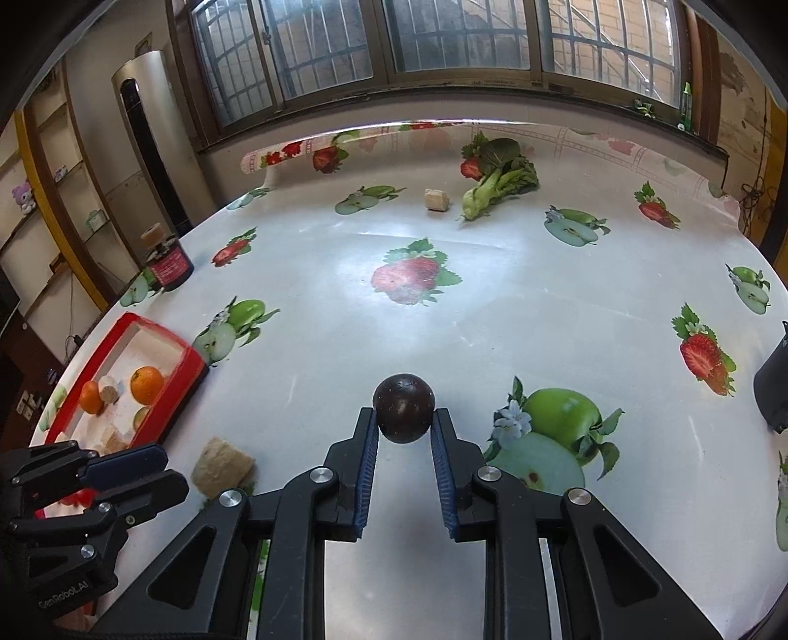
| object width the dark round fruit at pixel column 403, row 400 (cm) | 2.4 |
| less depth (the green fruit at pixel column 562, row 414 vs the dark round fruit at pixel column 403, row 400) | dark round fruit |
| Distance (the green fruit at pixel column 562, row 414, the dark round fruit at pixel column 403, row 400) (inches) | 3.9 |
